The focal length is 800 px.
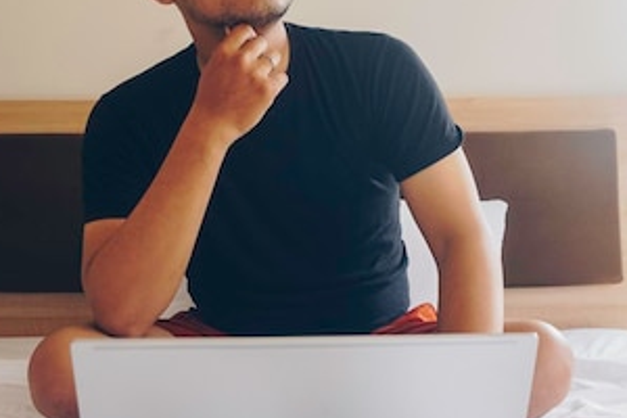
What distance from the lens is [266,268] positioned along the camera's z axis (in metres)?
1.26

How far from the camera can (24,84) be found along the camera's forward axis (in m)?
2.11

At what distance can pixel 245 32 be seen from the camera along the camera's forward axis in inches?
44.0

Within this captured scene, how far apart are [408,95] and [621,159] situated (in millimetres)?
1060

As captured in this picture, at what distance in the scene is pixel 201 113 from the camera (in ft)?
3.57

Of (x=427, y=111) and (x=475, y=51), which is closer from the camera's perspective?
(x=427, y=111)

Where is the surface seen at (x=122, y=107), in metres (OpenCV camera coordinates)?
(-0.32, -0.17, 1.34)

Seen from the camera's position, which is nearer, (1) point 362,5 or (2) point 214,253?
(2) point 214,253

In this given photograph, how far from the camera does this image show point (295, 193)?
126 centimetres

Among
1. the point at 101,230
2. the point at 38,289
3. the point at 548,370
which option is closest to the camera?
the point at 548,370

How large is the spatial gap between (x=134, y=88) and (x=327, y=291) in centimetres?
48

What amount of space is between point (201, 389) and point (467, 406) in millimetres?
204

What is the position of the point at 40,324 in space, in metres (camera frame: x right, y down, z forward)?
(-0.70, 0.29, 2.07)

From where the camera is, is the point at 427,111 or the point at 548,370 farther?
the point at 427,111

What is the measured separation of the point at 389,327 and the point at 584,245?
0.97 meters

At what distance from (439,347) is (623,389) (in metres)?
0.86

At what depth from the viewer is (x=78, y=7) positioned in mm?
2115

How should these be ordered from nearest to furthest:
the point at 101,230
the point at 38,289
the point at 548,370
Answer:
the point at 548,370 < the point at 101,230 < the point at 38,289

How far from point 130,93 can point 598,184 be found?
127 centimetres

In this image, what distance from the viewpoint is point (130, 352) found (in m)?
0.59

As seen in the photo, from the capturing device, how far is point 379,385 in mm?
608

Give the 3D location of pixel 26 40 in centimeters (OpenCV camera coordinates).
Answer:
(-77, -45, 211)

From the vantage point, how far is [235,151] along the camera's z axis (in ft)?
4.18
